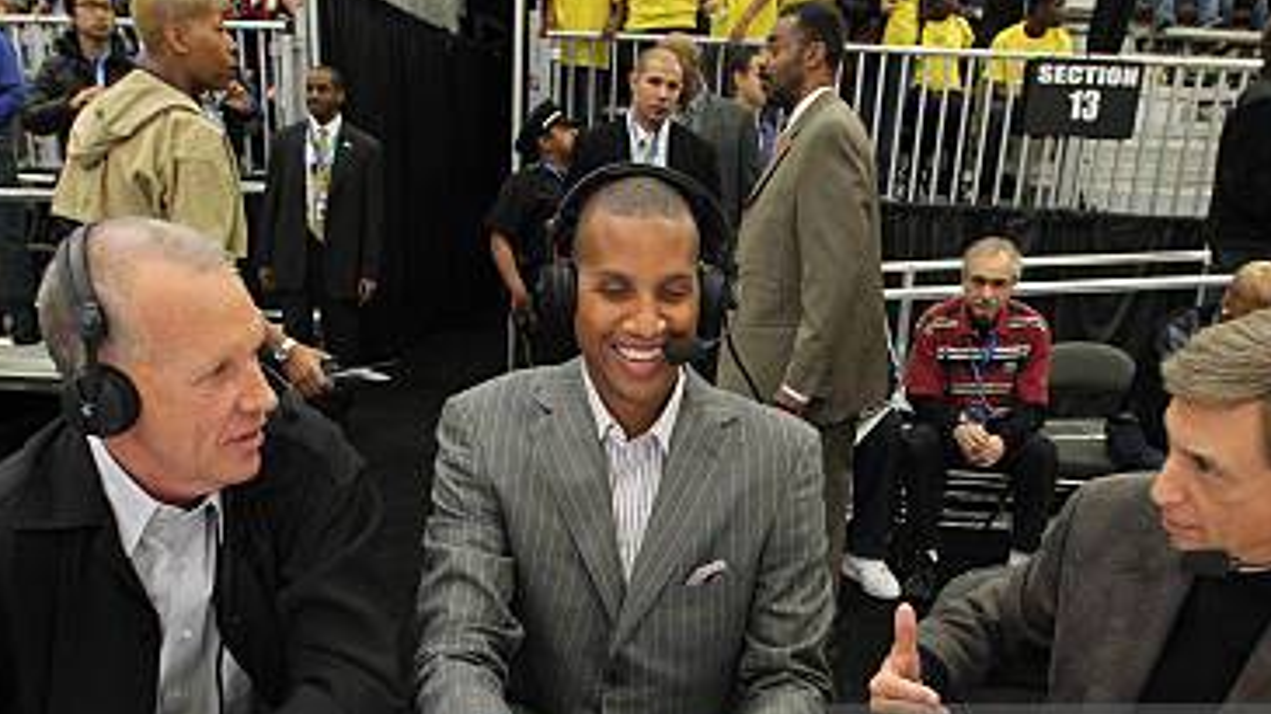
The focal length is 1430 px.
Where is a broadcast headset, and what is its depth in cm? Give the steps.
Position in the image: (705, 259)
Opposite edges: (551, 249), (726, 273)
Apparent span = √((726 - 551)² + (273 - 249)²) = 177 px
Physical span ≈ 20.3 cm
Distance = focal length × physical span / apparent span = 1430 × 20.3 / 177 = 164.0 cm
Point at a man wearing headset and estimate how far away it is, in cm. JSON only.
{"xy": [618, 569], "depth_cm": 154.4}
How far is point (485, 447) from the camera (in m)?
1.566
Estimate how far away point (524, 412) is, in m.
1.584
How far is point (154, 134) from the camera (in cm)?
243.0
